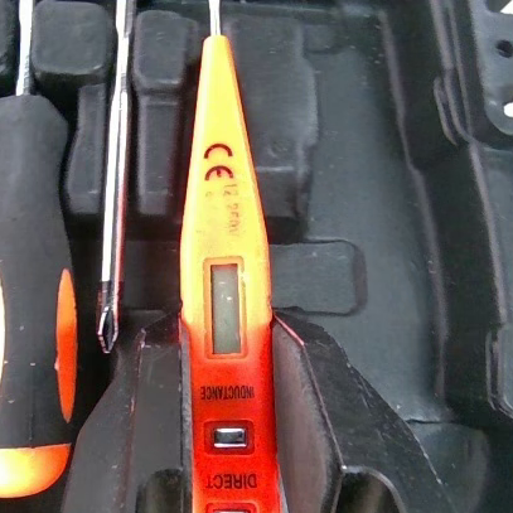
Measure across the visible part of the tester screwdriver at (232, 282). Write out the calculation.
Physical size ≈ 1.6 cm
Endpoints: (181, 285), (269, 281)
Size in pixels = √((269 − 181)² + (285 − 281)²) = 88 px
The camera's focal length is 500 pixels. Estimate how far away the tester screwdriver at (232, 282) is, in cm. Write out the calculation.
Distance from the camera = focal length × physical size ÷ size in pixels = 500 × 1.6 ÷ 88 = 9.1 cm
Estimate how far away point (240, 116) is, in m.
0.100
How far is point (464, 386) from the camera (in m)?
0.112
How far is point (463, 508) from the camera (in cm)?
10.6
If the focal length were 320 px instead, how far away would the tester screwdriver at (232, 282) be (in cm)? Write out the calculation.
Distance from the camera = focal length × physical size ÷ size in pixels = 320 × 1.6 ÷ 88 = 5.8 cm
